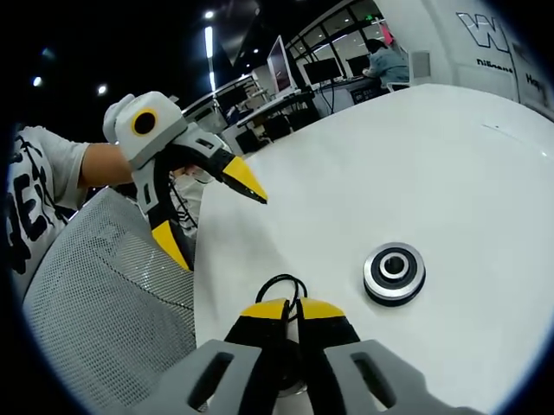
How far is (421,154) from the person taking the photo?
0.627ft

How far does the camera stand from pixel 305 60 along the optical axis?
3.042 meters

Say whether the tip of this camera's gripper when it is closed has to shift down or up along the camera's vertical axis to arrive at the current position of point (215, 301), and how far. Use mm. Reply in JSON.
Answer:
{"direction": "down", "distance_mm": 27}

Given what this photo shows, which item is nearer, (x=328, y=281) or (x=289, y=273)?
(x=328, y=281)

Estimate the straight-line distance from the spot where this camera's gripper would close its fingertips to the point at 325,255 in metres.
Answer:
0.047

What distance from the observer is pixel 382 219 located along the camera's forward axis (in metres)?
0.151

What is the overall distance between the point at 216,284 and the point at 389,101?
65.7 cm

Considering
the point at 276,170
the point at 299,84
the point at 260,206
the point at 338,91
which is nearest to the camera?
the point at 260,206

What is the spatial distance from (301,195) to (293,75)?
1.804 feet

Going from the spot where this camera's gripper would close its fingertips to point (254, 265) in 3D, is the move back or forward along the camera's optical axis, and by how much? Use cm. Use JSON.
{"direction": "forward", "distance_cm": 5.2}

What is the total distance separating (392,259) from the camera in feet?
0.327

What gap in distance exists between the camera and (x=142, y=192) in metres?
0.142

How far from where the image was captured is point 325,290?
0.412ft

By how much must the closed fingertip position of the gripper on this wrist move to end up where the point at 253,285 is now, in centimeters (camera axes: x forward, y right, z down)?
(3.3, -3.3, 0.6)

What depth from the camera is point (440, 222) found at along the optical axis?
0.115 meters

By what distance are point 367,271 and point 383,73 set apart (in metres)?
1.978

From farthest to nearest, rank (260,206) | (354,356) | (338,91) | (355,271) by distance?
1. (338,91)
2. (260,206)
3. (355,271)
4. (354,356)

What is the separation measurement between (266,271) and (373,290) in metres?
0.101

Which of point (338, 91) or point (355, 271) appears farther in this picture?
point (338, 91)

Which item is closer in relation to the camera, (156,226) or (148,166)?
(156,226)

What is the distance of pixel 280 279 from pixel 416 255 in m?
0.110

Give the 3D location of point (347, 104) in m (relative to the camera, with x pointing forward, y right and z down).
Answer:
(1.575, 0.649, -1.125)

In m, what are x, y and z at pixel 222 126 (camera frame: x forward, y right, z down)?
(3.628, -1.408, -1.942)

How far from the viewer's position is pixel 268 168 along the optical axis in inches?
14.53

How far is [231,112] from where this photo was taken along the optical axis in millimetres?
2846

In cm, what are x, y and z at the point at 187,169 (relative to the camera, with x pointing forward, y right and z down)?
(20.1, -12.1, -5.4)

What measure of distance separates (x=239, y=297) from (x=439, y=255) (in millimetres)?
173
